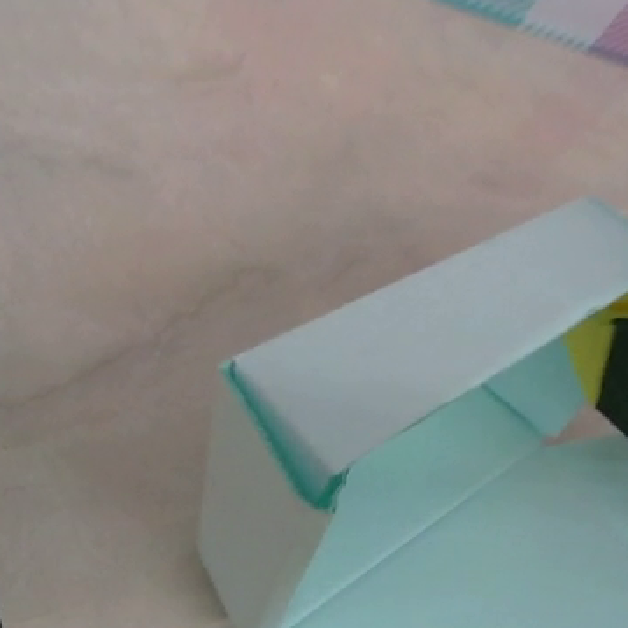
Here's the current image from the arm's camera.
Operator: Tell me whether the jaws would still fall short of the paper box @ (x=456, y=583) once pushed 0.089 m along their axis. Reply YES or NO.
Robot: YES.
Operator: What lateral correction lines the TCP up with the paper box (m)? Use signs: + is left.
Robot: -0.046
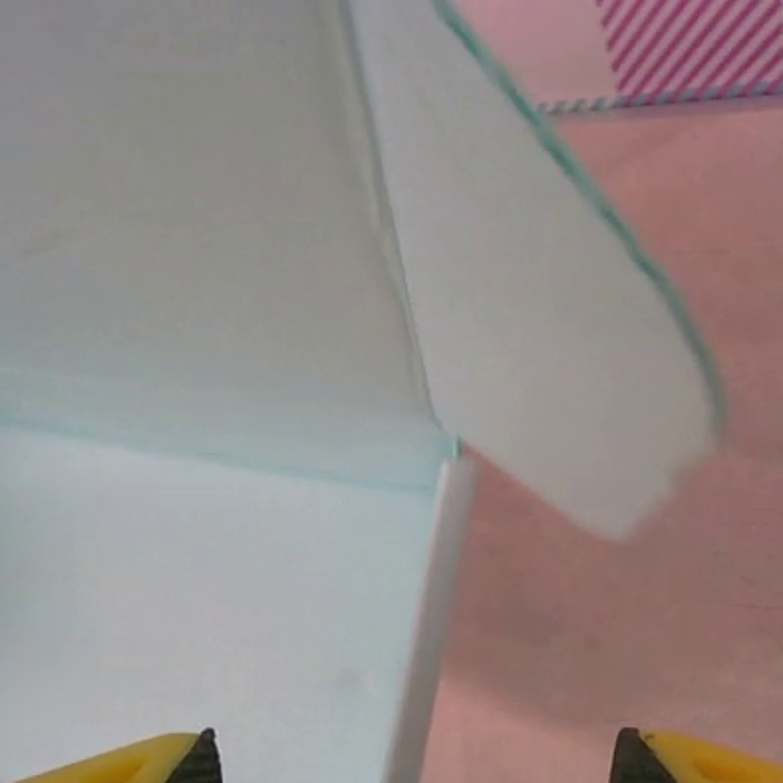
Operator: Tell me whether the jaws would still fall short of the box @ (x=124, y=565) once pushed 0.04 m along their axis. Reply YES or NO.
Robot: YES.
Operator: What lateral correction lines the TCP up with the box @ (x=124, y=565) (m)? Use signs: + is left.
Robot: 0.067
